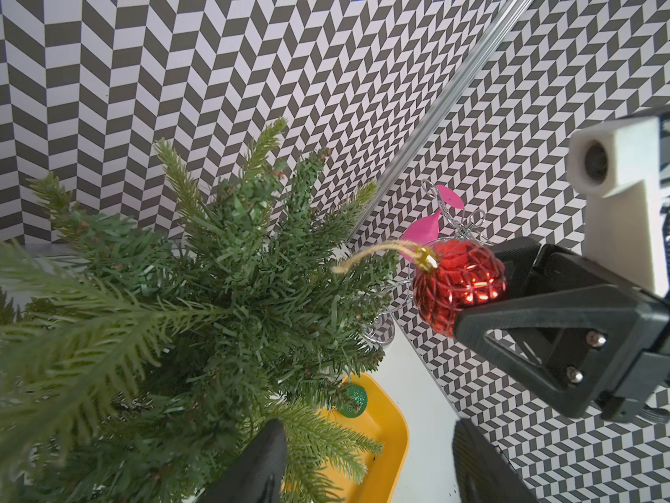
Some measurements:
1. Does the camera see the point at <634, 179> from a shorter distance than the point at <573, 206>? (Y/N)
Y
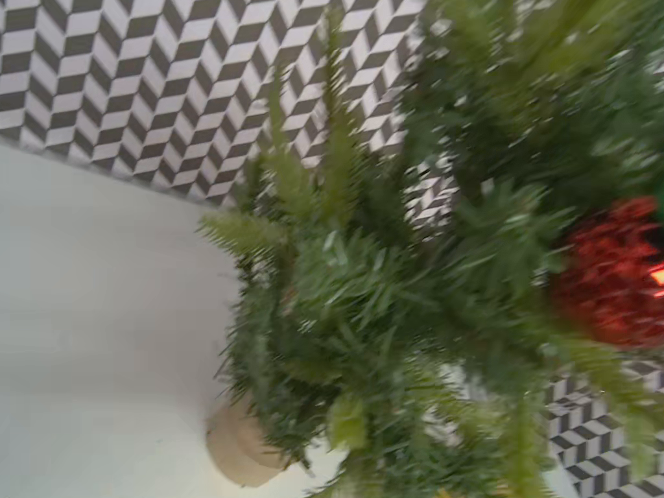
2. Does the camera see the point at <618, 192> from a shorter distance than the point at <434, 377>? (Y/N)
Y
